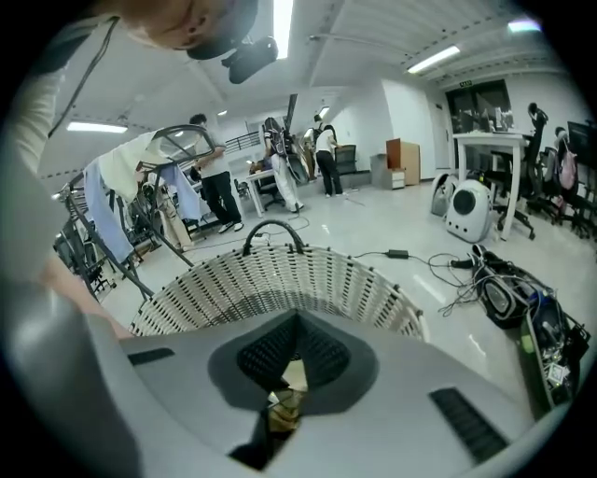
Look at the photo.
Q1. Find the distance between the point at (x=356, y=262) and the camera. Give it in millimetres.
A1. 203 millimetres

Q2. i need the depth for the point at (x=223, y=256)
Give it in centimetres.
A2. 29.4 centimetres

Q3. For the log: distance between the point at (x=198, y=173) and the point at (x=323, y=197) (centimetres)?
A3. 268.3 centimetres

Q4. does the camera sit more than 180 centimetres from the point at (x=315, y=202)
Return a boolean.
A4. true

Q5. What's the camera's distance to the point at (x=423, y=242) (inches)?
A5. 31.0 inches

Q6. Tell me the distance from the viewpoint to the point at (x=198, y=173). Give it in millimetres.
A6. 2348 millimetres

